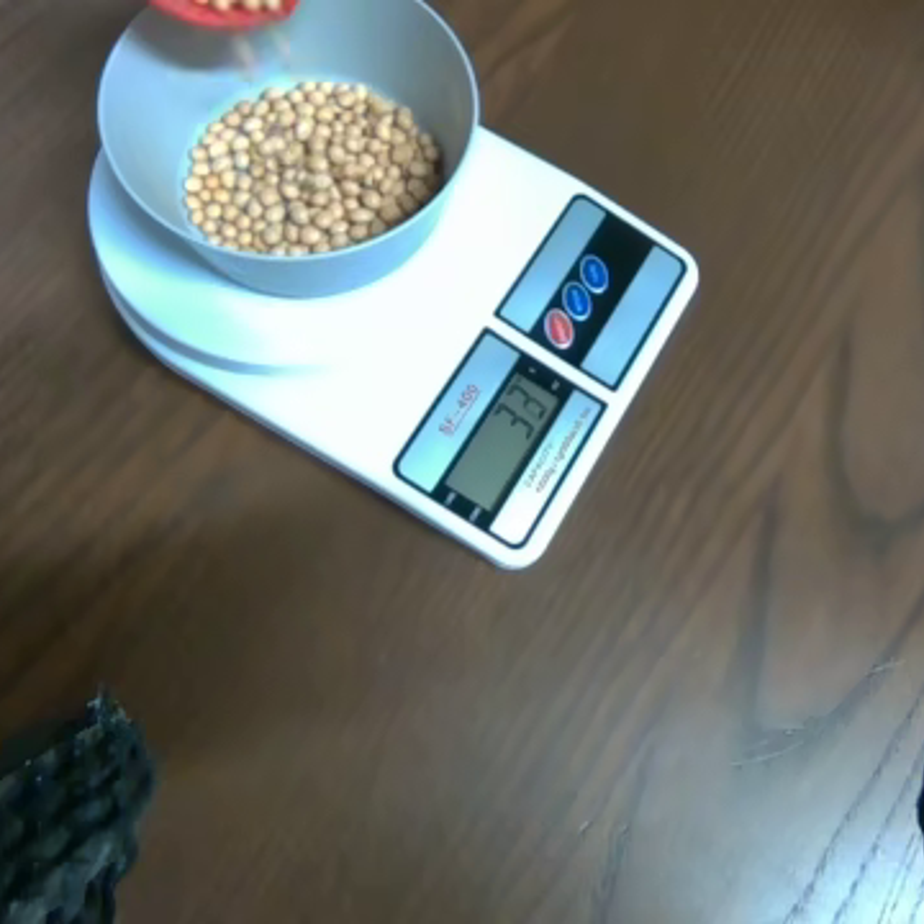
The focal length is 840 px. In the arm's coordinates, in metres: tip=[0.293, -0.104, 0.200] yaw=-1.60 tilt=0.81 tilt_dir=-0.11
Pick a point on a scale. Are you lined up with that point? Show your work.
Scale: at (447, 376)
Spot straight below the gripper: (487, 765)
Offset right in the picture ≈ -0.019 m
Offset up in the picture ≈ 0.137 m
Picture right, in the arm's axes = (cos(yaw), sin(yaw)) = (cos(-1.60), sin(-1.60)) = (-0.029, -1.000)
Picture up, in the arm's axes = (-sin(yaw), cos(yaw)) = (1.000, -0.029)
Move = offset right × picture right + offset up × picture up = -0.019 × (-0.029, -1.000) + 0.137 × (1.000, -0.029) = (0.138, 0.015) m
Target = tip + move = (0.293, -0.104) + (0.138, 0.015) = (0.431, -0.089) m
Length of the move = √(0.138² + 0.015²) = 0.139 m
Lined up (within 0.02 m)? 0.139 ≥ 0.02, so no
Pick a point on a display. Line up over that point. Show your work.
Display: at (512, 432)
Spot straight below the gripper: (487, 765)
Offset right in the picture ≈ 0.006 m
Offset up in the picture ≈ 0.117 m
Picture right, in the arm's axes = (cos(yaw), sin(yaw)) = (cos(-1.60), sin(-1.60)) = (-0.029, -1.000)
Picture up, in the arm's axes = (-sin(yaw), cos(yaw)) = (1.000, -0.029)
Move = offset right × picture right + offset up × picture up = 0.006 × (-0.029, -1.000) + 0.117 × (1.000, -0.029) = (0.117, -0.009) m
Target = tip + move = (0.293, -0.104) + (0.117, -0.009) = (0.410, -0.113) m
Length of the move = √(0.117² + (-0.009)²) = 0.117 m
Lined up already (within 0.02 m)? 0.117 ≥ 0.02, so no
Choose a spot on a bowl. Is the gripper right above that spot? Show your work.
Bowl: at (378, 42)
Spot straight below the gripper: (487, 765)
Offset right in the picture ≈ -0.049 m
Offset up in the picture ≈ 0.252 m
Picture right, in the arm's axes = (cos(yaw), sin(yaw)) = (cos(-1.60), sin(-1.60)) = (-0.029, -1.000)
Picture up, in the arm's axes = (-sin(yaw), cos(yaw)) = (1.000, -0.029)
Move = offset right × picture right + offset up × picture up = -0.049 × (-0.029, -1.000) + 0.252 × (1.000, -0.029) = (0.253, 0.042) m
Target = tip + move = (0.293, -0.104) + (0.253, 0.042) = (0.546, -0.062) m
Length of the move = √(0.253² + 0.042²) = 0.256 m
Lined up (within 0.02 m)? 0.256 ≥ 0.02, so no
